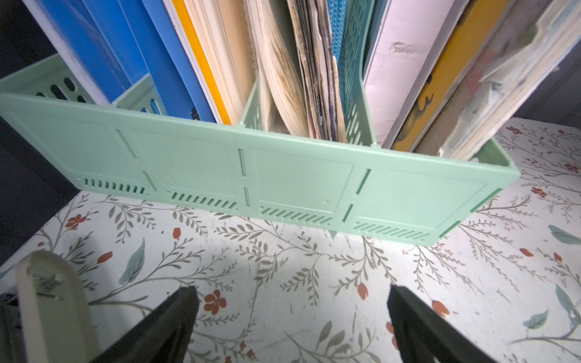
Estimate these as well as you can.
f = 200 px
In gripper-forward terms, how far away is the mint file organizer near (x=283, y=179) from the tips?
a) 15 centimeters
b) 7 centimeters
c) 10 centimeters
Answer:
b
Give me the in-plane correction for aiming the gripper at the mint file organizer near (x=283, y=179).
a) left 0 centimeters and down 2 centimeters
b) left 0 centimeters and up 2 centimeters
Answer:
b
